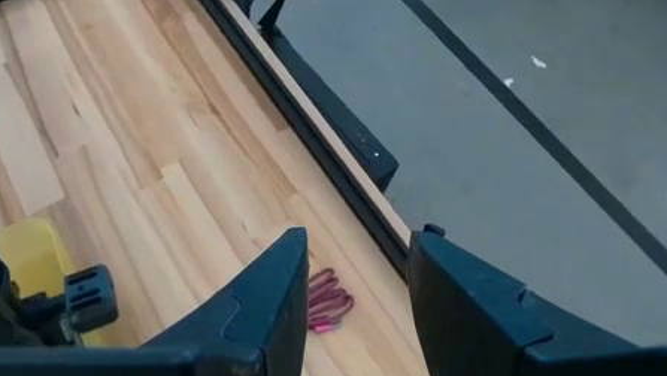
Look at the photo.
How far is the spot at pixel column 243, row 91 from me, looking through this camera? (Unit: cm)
58.7 cm
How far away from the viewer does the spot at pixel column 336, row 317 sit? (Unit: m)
0.479 m
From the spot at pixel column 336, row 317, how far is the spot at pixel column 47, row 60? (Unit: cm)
46.3 cm
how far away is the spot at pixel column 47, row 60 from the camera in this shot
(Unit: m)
0.572 m
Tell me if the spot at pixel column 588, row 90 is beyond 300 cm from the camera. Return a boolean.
False
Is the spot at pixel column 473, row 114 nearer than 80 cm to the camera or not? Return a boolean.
False
